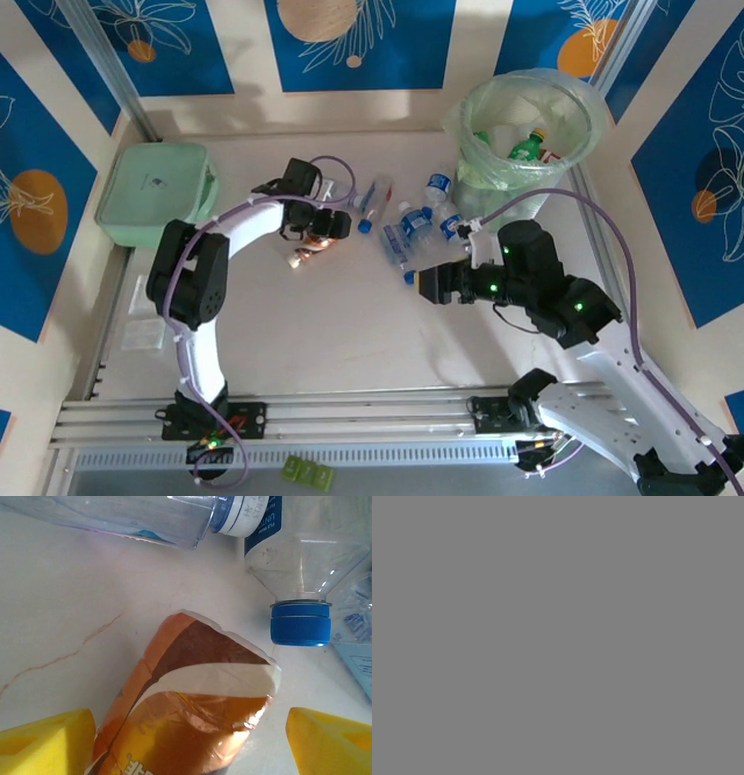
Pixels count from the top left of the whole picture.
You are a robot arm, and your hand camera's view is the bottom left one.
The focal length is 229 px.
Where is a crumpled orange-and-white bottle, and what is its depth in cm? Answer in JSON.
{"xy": [198, 694], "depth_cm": 7.9}
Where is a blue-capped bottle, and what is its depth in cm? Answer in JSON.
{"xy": [308, 560], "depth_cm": 11.6}
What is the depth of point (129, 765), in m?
0.08
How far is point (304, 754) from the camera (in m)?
0.08
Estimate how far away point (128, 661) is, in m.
0.13
